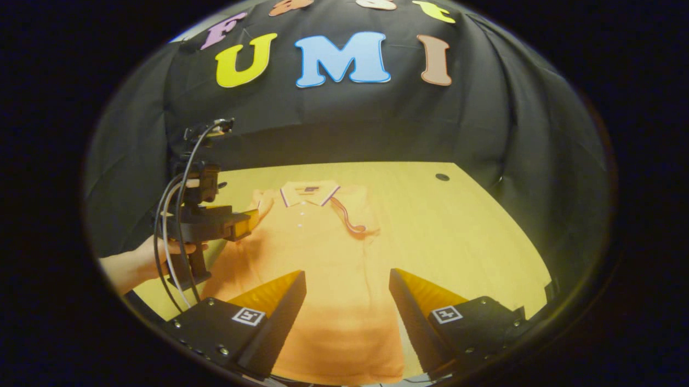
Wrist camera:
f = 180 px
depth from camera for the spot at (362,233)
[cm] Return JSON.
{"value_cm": 35.9}

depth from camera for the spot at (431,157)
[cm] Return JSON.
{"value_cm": 69.0}

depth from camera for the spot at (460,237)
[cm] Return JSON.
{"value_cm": 32.7}

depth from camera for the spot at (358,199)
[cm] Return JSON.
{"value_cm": 45.5}

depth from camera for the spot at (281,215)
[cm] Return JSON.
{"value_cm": 41.8}

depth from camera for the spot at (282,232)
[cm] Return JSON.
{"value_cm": 36.6}

